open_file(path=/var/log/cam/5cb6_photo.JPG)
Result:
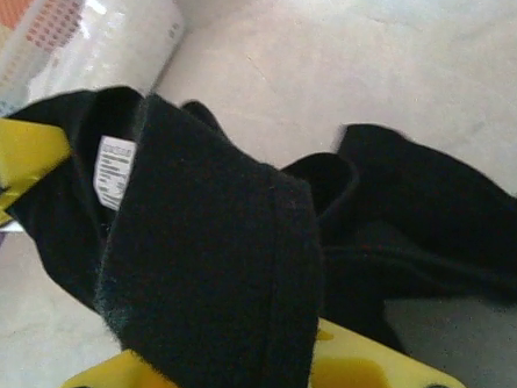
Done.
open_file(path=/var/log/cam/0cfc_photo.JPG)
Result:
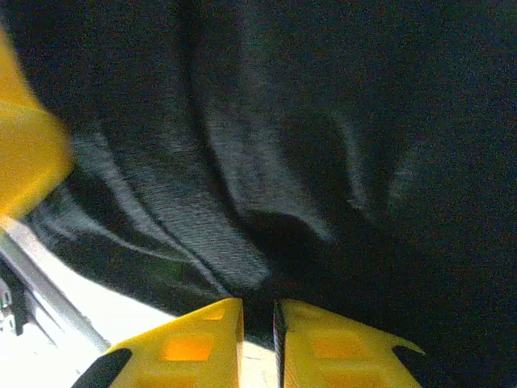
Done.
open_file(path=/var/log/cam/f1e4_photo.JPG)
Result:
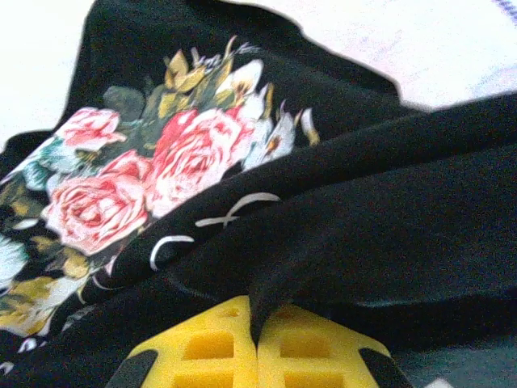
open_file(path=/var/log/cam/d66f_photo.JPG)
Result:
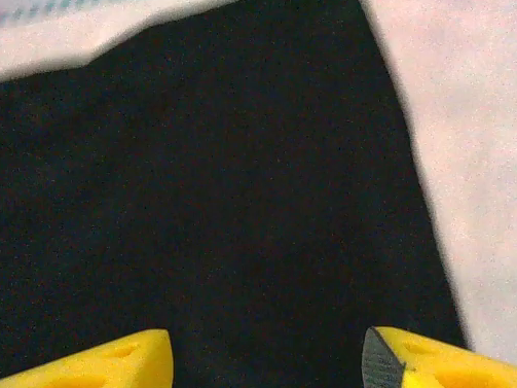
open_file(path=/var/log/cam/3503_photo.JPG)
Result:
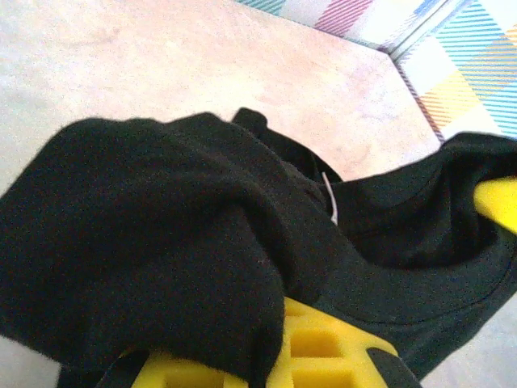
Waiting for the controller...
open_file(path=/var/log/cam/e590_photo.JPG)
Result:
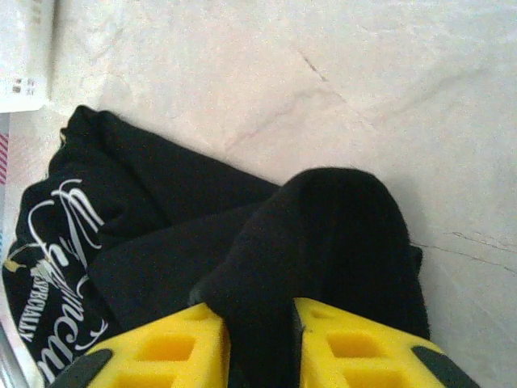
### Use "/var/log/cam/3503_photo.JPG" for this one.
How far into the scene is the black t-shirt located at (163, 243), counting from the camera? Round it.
Approximately 7 centimetres.

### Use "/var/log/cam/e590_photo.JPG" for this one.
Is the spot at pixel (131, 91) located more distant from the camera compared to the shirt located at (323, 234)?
yes

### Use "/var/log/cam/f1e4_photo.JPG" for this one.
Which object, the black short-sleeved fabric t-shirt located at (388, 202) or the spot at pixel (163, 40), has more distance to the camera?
The spot at pixel (163, 40) is the farther one.

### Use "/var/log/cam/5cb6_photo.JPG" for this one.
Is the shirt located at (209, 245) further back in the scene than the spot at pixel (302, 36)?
no

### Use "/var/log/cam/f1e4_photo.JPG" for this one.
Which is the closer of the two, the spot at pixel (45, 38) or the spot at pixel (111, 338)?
The spot at pixel (111, 338) is the nearer one.

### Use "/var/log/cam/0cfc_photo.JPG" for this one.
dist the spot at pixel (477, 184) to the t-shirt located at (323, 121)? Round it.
Roughly 3 centimetres.

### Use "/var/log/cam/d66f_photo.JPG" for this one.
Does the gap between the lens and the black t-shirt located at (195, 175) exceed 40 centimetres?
no

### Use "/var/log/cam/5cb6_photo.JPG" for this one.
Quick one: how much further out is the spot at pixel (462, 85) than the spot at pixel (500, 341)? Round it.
Something like 6 centimetres.

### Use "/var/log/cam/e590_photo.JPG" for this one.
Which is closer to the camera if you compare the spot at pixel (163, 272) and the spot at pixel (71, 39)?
The spot at pixel (163, 272) is closer.

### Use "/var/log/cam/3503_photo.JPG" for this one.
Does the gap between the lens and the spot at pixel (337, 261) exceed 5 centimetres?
yes

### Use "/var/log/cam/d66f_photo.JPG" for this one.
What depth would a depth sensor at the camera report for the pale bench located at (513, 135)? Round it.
The pale bench located at (513, 135) sits about 19 centimetres away.

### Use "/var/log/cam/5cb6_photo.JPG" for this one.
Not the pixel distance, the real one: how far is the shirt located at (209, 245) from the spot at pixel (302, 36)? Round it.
About 36 centimetres, straight-line.

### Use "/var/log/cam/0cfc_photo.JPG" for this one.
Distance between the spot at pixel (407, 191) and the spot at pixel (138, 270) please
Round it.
About 11 centimetres, straight-line.

